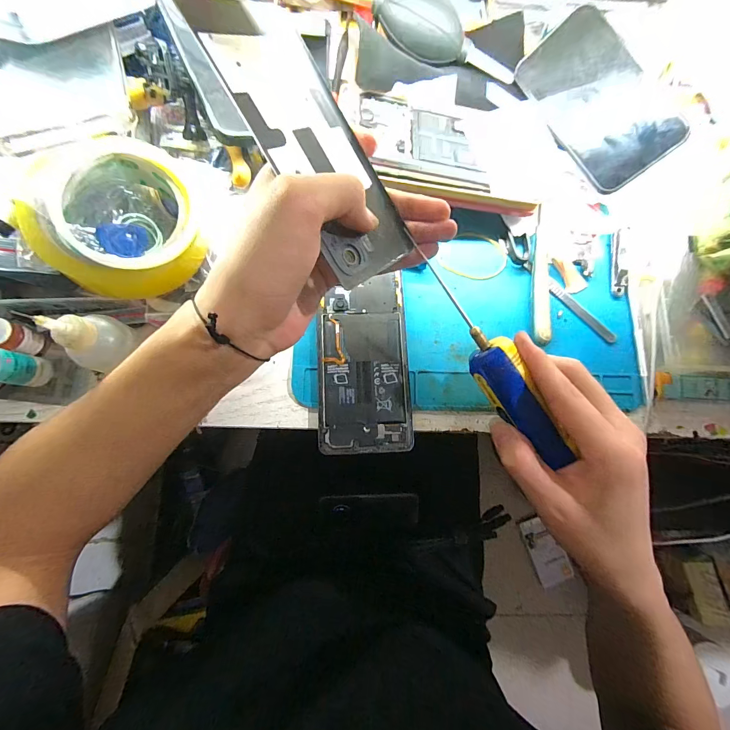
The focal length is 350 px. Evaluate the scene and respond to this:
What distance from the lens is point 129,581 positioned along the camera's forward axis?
841mm

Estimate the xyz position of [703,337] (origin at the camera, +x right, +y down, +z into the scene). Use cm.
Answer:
(27.9, -2.3, 28.8)

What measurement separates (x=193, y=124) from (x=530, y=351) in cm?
31.4

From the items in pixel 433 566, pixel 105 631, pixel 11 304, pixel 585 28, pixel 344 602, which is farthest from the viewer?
pixel 105 631

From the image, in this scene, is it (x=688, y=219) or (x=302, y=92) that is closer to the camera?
(x=302, y=92)

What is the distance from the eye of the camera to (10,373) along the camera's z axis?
9.76 inches

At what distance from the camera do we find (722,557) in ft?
3.139

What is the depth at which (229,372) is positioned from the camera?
20.3 cm

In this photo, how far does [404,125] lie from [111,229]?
245 millimetres

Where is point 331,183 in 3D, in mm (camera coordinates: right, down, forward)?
(-16, -85, 164)

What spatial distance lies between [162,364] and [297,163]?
13.0 centimetres

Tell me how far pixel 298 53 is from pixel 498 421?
26.4 centimetres

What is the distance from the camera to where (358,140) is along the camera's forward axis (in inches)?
8.59

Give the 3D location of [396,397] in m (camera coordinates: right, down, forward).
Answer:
(0.025, 0.026, 0.278)

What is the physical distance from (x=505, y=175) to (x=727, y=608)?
1367 millimetres

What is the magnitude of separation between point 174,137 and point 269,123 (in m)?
0.166

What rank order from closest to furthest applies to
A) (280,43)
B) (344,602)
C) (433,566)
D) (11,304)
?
(280,43), (11,304), (344,602), (433,566)

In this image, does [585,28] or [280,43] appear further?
[585,28]

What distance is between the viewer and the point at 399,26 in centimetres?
29.0

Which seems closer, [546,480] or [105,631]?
[546,480]

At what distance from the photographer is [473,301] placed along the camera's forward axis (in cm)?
31.0

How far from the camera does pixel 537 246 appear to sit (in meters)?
0.311

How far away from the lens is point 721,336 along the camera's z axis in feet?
0.928
